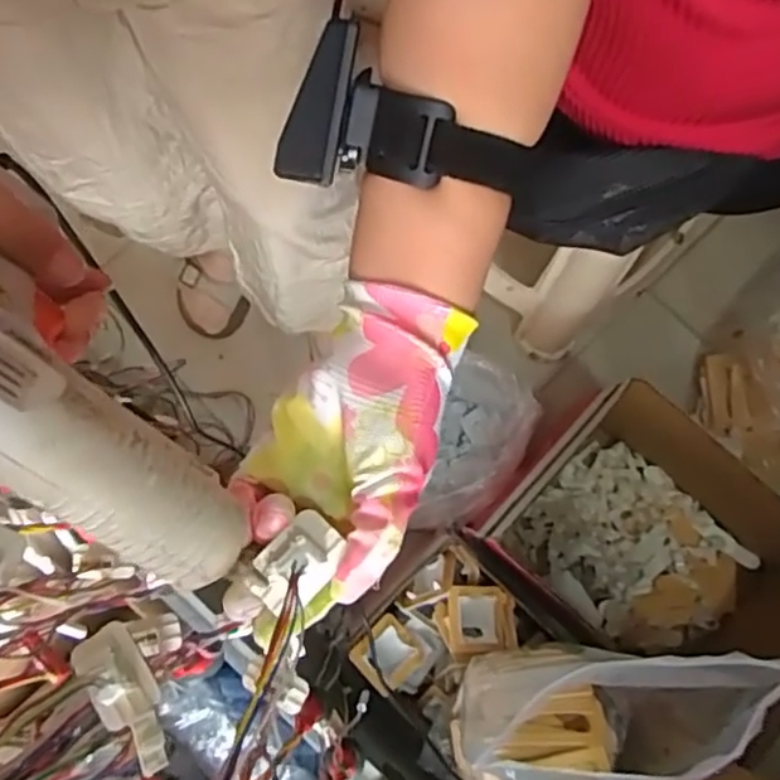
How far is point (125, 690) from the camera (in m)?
0.325
